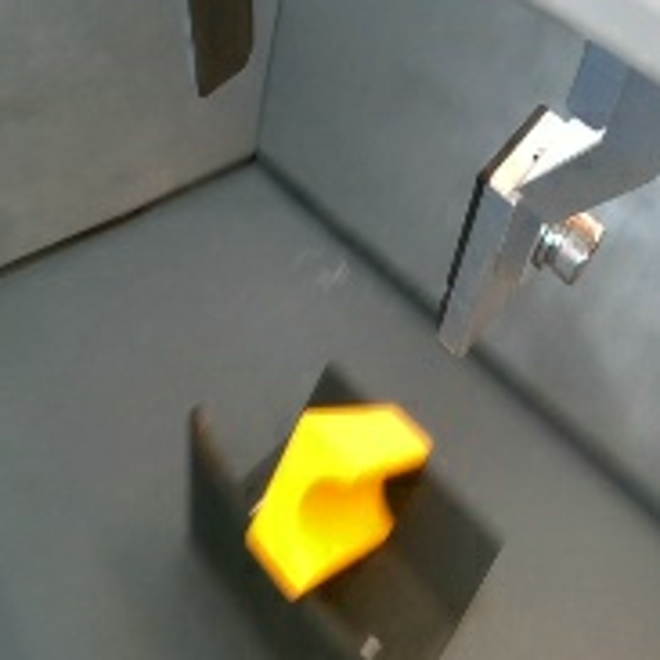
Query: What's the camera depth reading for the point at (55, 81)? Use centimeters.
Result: Depth: 40.3cm.
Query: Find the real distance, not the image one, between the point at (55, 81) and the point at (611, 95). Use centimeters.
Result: About 41.6cm, straight-line.
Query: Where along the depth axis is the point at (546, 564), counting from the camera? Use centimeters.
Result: About 33.2cm from the camera.
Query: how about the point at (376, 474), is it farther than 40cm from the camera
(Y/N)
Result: N.
